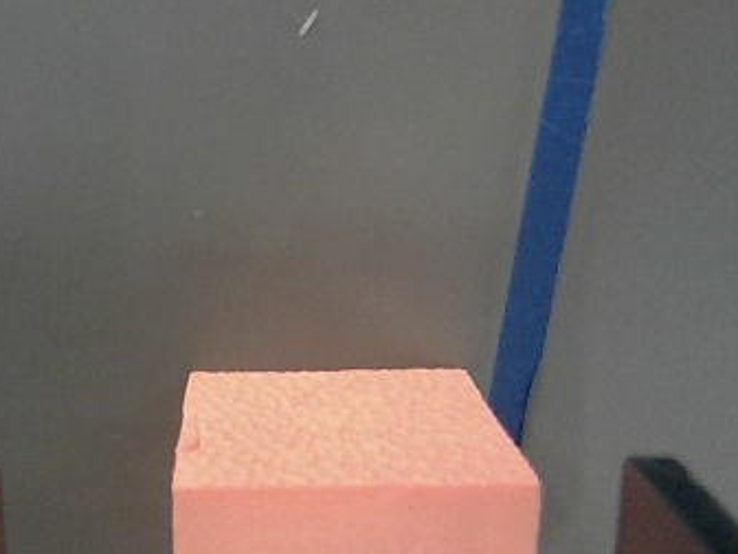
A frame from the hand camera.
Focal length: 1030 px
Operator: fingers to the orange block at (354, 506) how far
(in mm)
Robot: Around 8 millimetres.
